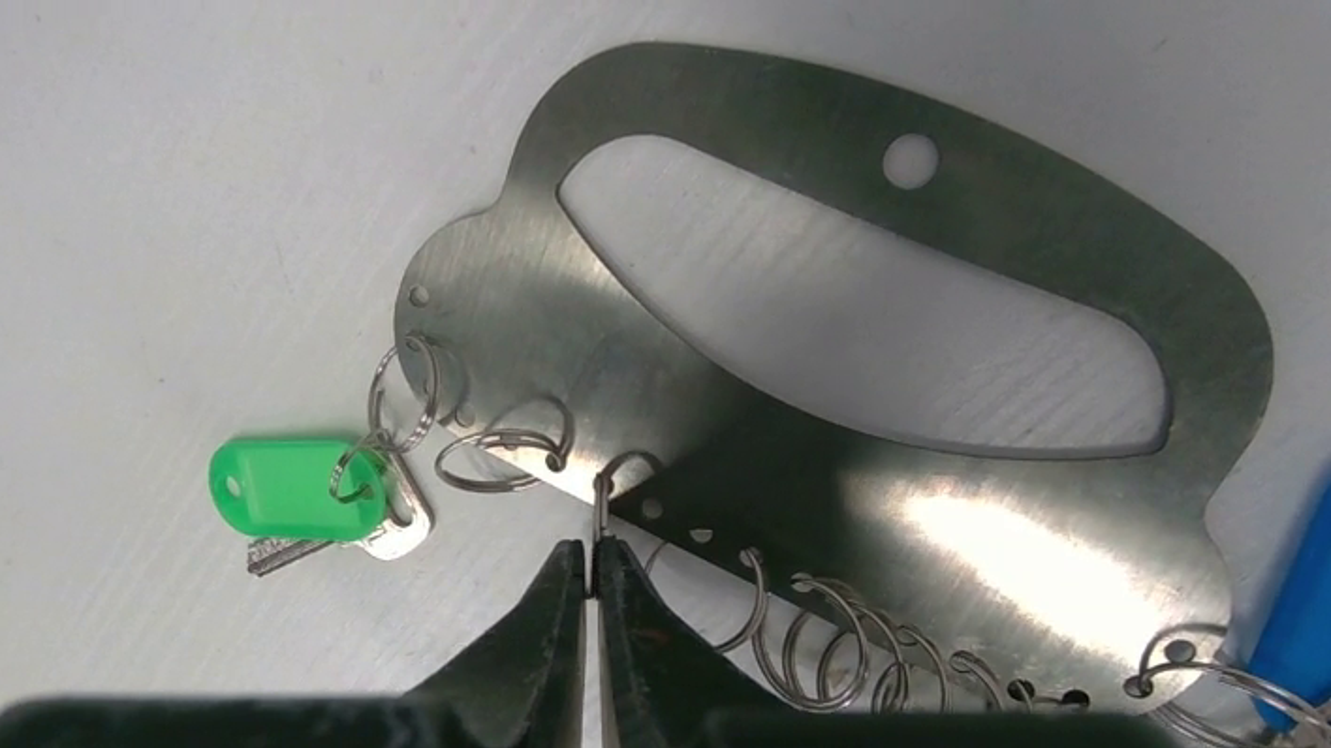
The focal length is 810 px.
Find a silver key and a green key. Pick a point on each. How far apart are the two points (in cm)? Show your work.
Silver key: pixel (401, 534), depth ~ 17.4 cm
Green key: pixel (267, 470), depth ~ 17.5 cm
Offset across the image ~ 3.2 cm
Depth offset = 17.5 - 17.4 = 0.1 cm
Straight-line distance = sqrt(offset across the image**2 + depth offset**2) = sqrt(3.2**2 + 0.1**2) = 3.2 cm
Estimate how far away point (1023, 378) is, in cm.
12.8
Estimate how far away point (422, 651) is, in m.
0.18
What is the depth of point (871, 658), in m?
0.15
